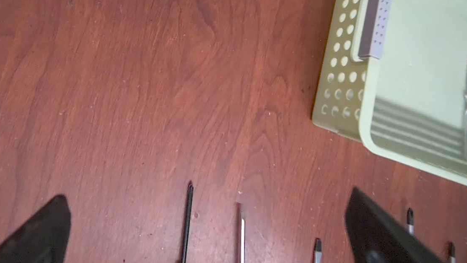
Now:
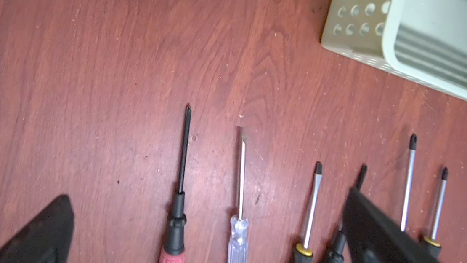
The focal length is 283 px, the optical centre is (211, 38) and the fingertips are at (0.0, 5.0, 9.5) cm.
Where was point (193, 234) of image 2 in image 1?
out of view
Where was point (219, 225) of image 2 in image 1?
out of view
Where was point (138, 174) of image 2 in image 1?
[143, 252]
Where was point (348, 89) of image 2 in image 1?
[341, 163]
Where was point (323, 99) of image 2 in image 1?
[317, 174]
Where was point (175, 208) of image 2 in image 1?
out of view
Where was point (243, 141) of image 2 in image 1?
[242, 218]
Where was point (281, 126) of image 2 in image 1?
[279, 201]
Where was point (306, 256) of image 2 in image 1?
out of view
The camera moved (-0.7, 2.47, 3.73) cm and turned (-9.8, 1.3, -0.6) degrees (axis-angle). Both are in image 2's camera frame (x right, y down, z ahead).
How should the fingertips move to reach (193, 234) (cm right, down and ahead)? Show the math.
Match in image 1: out of view, so can't triangulate
Depth by eye ≈ 24.6 cm
Right of the camera ≈ -1.6 cm
Down from the camera ≈ 15.9 cm
Offset = (right, down, depth) - fingertips = (-1.6, 15.9, 24.6) - (0.0, 5.0, 9.5) = (-1.6, 10.9, 15.1) cm
Between the fingers? no
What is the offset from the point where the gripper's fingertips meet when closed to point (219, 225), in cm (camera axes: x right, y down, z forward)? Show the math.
Match in image 1: out of view, so can't triangulate
Depth by eye ≈ 25.1 cm
Right of the camera ≈ 0.7 cm
Down from the camera ≈ 15.5 cm
Offset = (right, down, depth) - fingertips = (0.7, 15.5, 25.1) - (0.0, 5.0, 9.5) = (0.7, 10.5, 15.6) cm
Between the fingers? no
